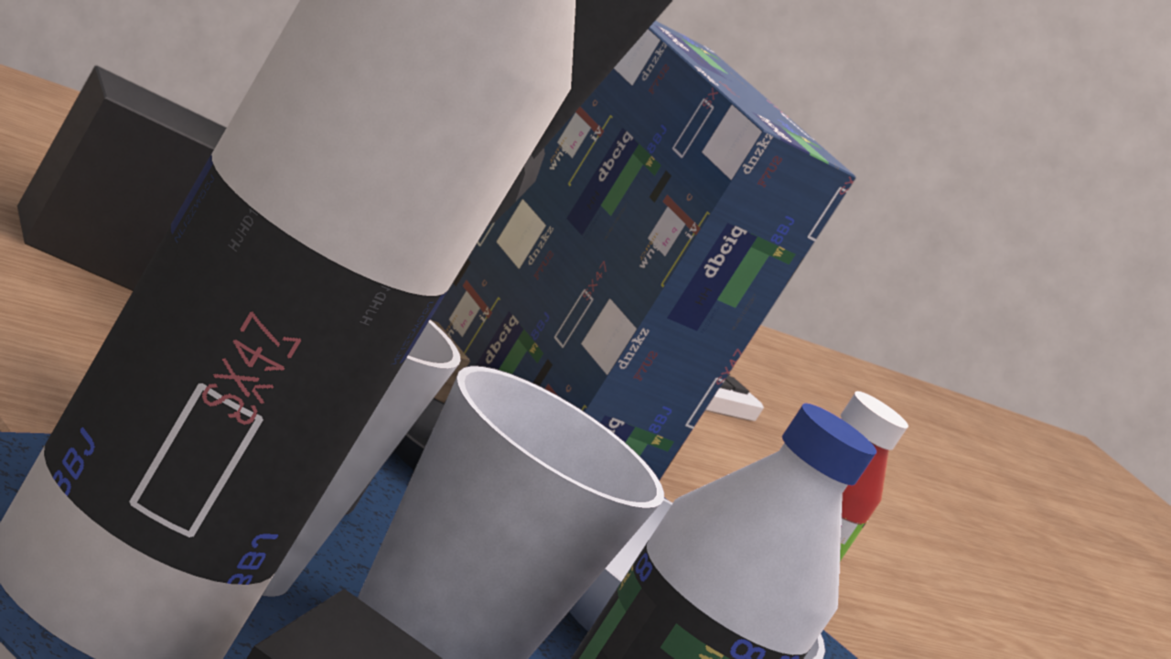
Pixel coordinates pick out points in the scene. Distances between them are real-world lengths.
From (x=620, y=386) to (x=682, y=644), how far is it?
316 mm

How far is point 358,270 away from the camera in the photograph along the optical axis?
29.42 inches

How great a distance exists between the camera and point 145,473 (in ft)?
2.508

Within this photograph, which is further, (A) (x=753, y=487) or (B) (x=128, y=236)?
(B) (x=128, y=236)

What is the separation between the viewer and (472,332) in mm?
1211

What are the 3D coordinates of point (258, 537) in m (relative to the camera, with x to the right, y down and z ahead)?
(-0.106, 0.067, 0.782)

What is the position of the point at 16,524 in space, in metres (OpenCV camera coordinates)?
(-0.186, 0.064, 0.792)

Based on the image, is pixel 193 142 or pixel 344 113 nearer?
pixel 344 113

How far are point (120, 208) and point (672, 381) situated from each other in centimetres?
26.6

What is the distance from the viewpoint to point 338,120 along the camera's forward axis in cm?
73.5

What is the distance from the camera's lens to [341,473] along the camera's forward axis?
87.5 cm

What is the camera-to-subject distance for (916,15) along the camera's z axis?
11.571 ft

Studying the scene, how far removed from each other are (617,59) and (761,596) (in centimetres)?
24.7

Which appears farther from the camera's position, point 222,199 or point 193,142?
point 193,142

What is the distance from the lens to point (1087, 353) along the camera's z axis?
3.481m

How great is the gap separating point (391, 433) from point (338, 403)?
0.353 feet

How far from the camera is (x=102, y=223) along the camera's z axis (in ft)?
3.584
